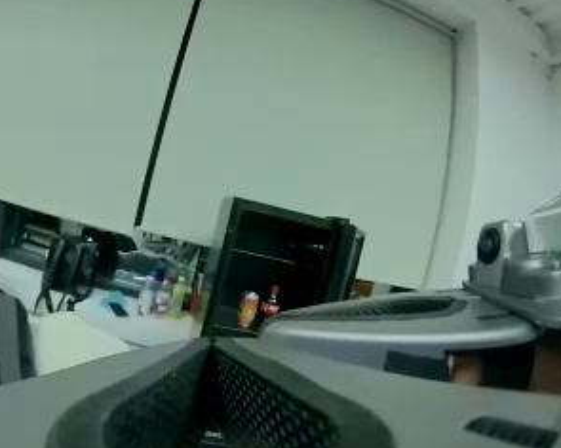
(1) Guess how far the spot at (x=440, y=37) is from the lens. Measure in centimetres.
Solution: 169.4 centimetres
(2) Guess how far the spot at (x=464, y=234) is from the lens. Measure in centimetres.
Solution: 158.5 centimetres
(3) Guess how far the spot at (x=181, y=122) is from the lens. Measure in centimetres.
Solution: 129.5 centimetres
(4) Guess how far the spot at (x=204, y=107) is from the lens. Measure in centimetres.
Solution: 131.9 centimetres
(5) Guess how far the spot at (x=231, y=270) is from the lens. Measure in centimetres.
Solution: 101.2 centimetres
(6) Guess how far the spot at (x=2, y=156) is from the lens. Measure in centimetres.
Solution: 103.1 centimetres
